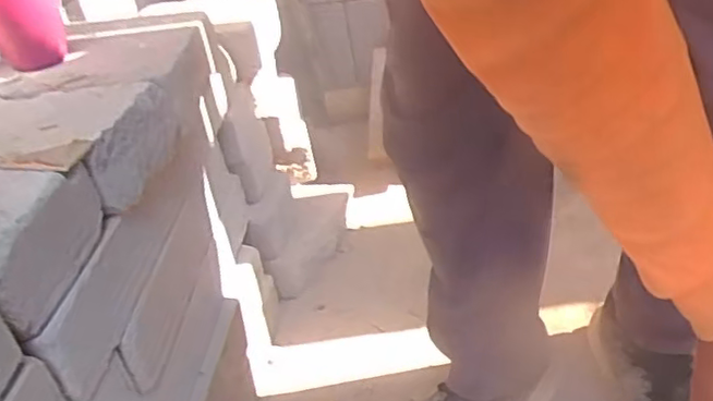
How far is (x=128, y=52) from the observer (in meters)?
0.736

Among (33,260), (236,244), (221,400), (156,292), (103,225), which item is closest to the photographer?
(33,260)

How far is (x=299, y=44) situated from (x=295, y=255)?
1.697 ft

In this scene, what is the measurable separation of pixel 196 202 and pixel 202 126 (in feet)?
0.319

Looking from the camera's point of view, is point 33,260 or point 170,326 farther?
point 170,326

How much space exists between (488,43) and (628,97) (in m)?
0.091

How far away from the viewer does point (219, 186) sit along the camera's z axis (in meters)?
0.874

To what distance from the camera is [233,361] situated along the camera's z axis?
830 millimetres

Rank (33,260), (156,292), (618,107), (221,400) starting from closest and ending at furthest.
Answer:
1. (618,107)
2. (33,260)
3. (156,292)
4. (221,400)

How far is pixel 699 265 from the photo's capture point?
0.419 meters

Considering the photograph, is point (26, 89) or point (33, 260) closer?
point (33, 260)

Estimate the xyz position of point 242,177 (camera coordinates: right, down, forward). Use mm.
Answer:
(-150, -31, 948)

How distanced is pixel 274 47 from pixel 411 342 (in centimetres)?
52.0

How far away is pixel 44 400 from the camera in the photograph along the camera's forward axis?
499 mm

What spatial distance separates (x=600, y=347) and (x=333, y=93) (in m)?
0.850

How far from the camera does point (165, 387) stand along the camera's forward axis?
2.191 feet

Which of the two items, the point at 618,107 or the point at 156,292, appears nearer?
the point at 618,107

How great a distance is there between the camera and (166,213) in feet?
2.348

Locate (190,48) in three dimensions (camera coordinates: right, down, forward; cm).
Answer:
(-17.2, -16.0, 75.1)

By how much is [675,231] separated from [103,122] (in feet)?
1.507

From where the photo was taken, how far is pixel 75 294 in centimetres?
54.5

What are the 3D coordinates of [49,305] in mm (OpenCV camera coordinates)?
(-217, 76, 518)

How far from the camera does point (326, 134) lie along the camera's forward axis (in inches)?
55.90
